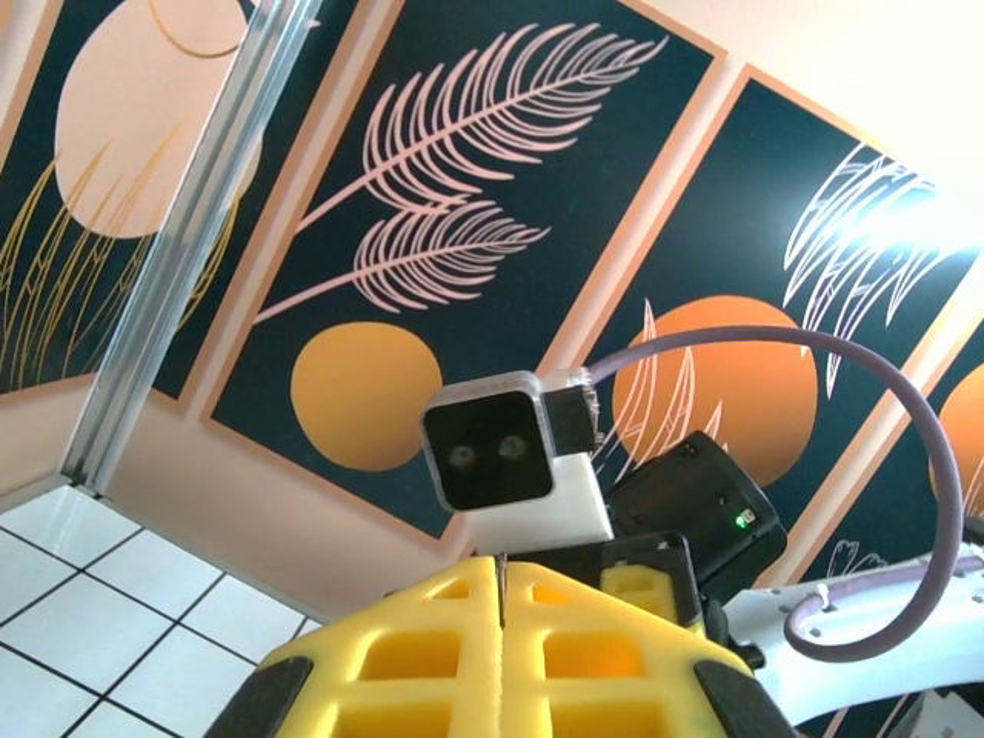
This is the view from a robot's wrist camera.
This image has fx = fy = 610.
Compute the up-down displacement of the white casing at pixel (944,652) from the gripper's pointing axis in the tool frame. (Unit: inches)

7.7 inches down

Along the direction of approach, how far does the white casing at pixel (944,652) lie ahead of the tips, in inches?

5.8 inches

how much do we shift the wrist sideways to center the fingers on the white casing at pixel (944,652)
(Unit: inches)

9.2 inches right

